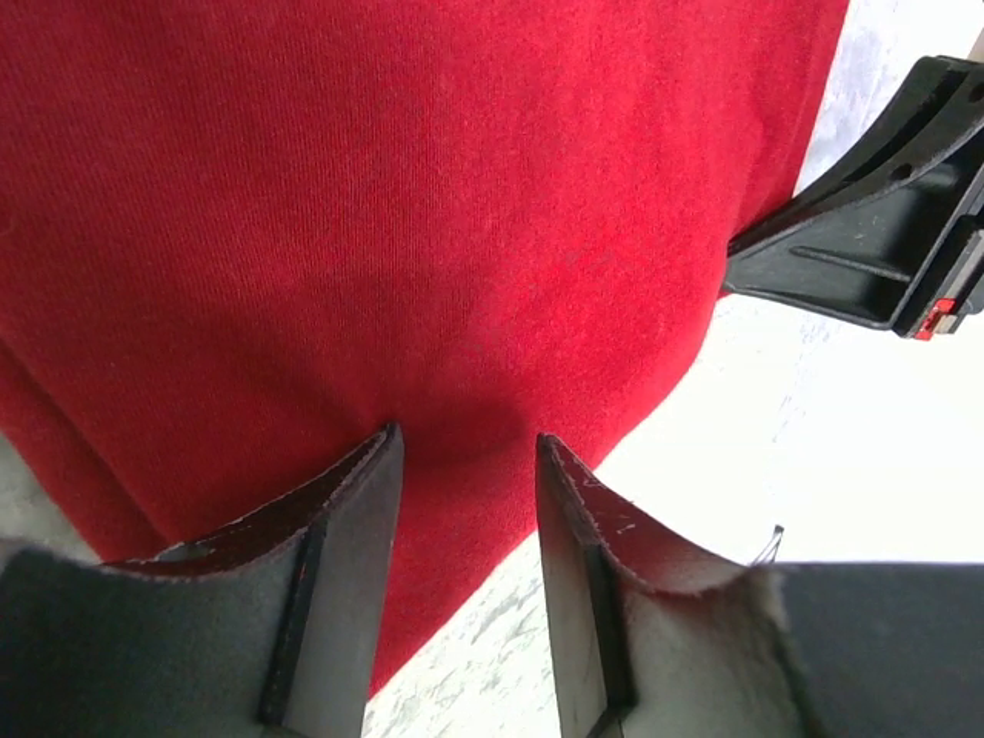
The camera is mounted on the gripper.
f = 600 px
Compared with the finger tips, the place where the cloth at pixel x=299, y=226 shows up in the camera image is higher.
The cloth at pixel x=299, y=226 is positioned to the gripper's left.
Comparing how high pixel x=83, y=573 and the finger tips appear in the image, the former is lower.
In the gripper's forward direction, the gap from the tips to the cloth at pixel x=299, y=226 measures 8 mm.
